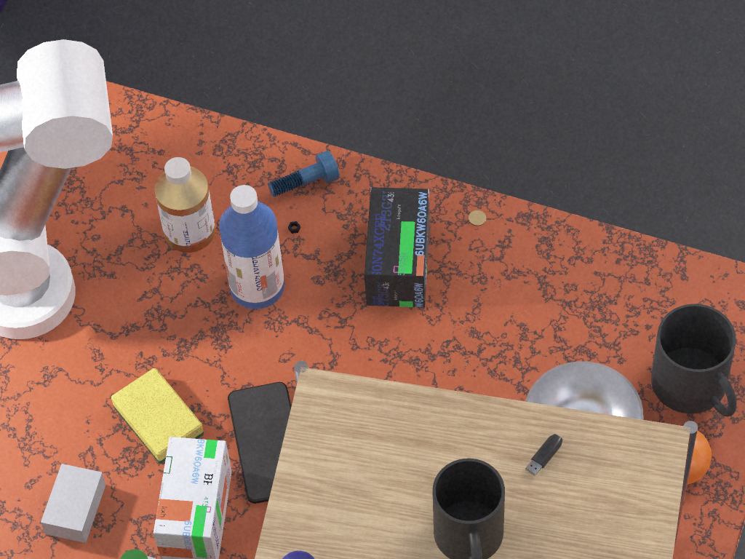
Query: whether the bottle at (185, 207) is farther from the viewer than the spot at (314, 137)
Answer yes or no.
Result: No
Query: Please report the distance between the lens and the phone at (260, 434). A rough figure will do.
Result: ~2.5 m
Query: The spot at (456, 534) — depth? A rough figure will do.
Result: ~2.1 m
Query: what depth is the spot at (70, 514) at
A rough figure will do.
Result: ~2.5 m
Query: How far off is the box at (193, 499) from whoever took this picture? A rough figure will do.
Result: ~2.4 m
